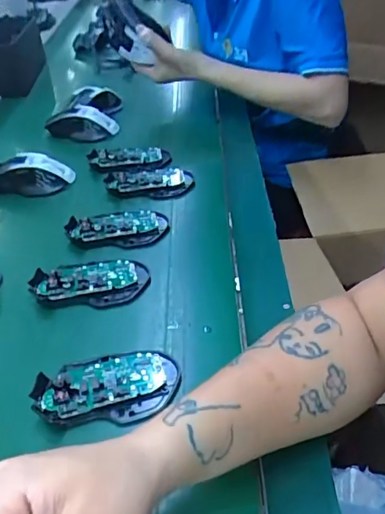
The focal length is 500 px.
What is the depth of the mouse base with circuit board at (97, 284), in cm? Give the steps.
Endpoints: (29, 290), (150, 279)
Real size ≈ 12.4 cm
Size in pixels = √((150 - 29)² + (290 - 279)²) = 121 px
Distance from the camera = focal length · real size / size in pixels = 500 · 12.4 / 121 = 51.2 cm
